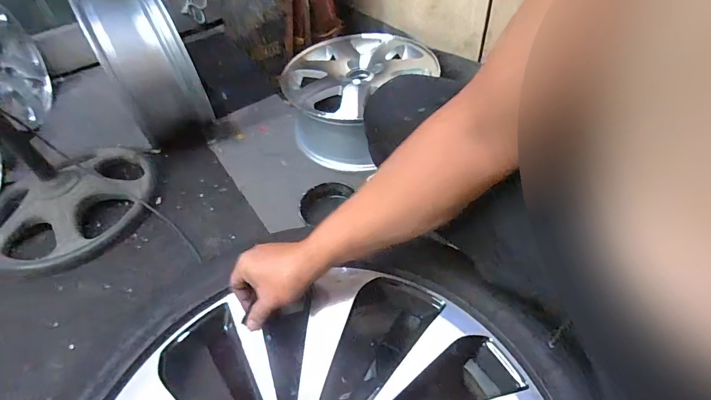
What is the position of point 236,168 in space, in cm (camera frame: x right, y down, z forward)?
(-32.2, -8.5, 104.0)

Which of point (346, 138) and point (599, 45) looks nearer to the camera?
point (599, 45)

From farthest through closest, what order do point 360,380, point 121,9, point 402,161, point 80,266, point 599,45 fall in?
point 121,9, point 80,266, point 360,380, point 402,161, point 599,45

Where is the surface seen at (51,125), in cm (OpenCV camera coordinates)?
(-94.1, -23.2, 119.4)

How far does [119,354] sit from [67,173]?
666 millimetres

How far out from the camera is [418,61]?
99.5 cm

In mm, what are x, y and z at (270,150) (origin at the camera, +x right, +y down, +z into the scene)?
(-239, -141, 1081)

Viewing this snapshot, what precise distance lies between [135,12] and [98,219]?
1.708ft

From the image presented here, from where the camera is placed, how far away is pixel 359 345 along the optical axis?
0.493m

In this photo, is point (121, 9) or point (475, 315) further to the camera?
point (121, 9)

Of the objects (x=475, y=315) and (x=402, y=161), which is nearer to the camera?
(x=402, y=161)

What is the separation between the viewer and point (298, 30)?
1.119 m

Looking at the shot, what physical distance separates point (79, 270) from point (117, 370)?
1.635 feet

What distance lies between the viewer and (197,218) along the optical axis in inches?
36.94

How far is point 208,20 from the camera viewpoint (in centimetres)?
164.0

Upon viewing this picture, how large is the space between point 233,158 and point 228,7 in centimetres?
69.3

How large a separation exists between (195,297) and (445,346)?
34.2cm

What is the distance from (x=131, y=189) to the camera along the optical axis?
0.989 meters

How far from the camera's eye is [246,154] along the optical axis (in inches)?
42.33

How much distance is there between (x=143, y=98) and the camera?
105.4cm

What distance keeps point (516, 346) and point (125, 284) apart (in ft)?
2.536

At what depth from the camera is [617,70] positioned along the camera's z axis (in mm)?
303

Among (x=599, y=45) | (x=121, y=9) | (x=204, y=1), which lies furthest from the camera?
(x=204, y=1)
